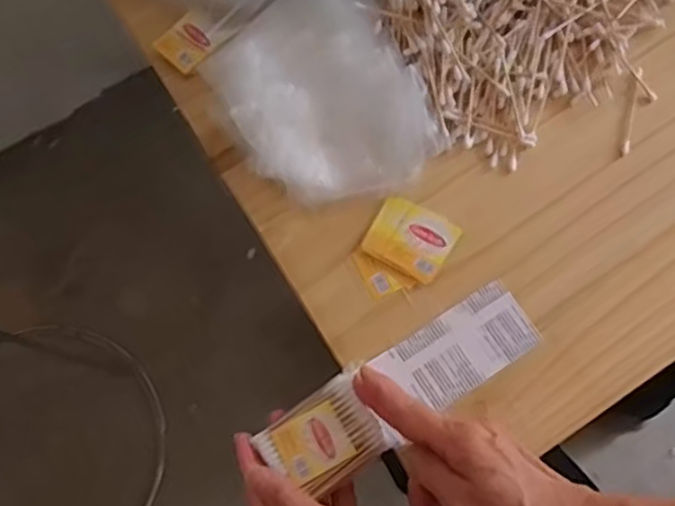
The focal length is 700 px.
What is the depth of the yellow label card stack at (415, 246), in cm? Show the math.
Edge pixels: (428, 209), (377, 296)
Actual size ≈ 7.1 cm
Apparent size = √((428 - 377)² + (296 - 209)²) = 101 px
Depth = focal length × actual size / apparent size = 700 × 7.1 / 101 = 49.2 cm
